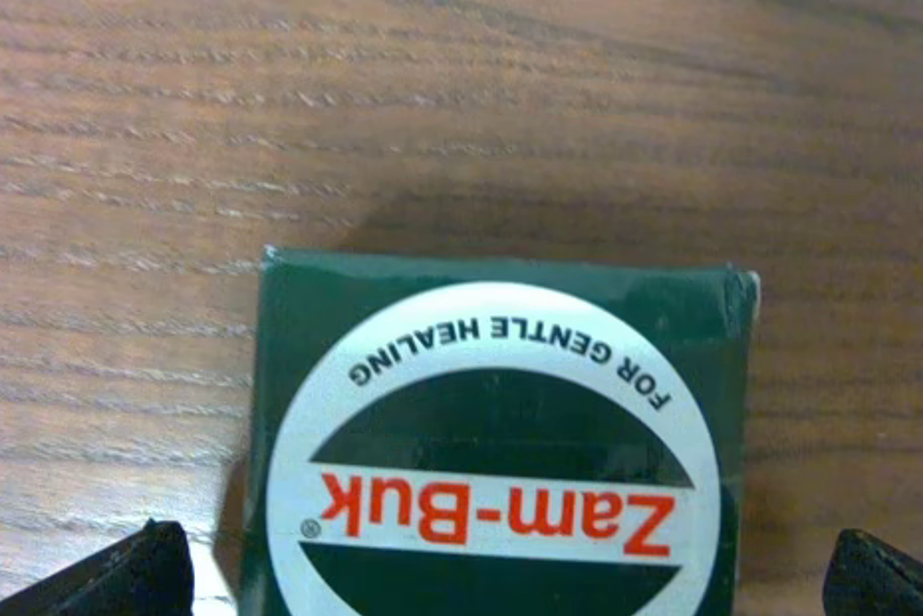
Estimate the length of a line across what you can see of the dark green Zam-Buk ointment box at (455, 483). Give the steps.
Real size ≈ 6.1 cm
Edges: (248, 475), (740, 495)
Size in pixels = √((740 - 248)² + (495 - 475)²) = 492 px
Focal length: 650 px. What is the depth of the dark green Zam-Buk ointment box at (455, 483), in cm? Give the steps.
Distance = focal length · real size / size in pixels = 650 · 6.1 / 492 = 8.1 cm
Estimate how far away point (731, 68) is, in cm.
10.6
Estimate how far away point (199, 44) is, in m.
0.105
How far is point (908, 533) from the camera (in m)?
0.106
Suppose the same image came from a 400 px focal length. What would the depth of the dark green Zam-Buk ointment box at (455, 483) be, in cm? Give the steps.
Distance = focal length · real size / size in pixels = 400 · 6.1 / 492 = 5.0 cm
